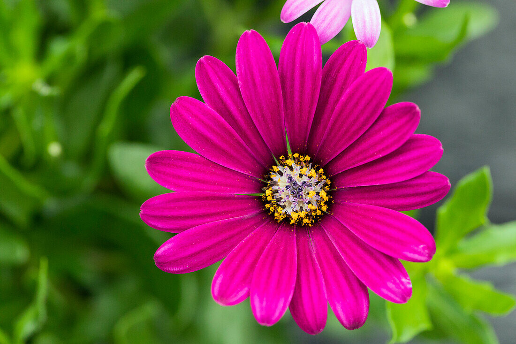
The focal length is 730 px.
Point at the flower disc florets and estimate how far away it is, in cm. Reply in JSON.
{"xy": [297, 190], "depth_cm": 16.5}
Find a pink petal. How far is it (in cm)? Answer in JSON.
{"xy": [300, 81], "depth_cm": 14.4}
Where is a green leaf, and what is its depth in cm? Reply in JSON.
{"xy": [464, 209], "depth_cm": 17.9}
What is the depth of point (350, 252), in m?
0.145
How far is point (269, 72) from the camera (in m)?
0.142
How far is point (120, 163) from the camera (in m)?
0.190
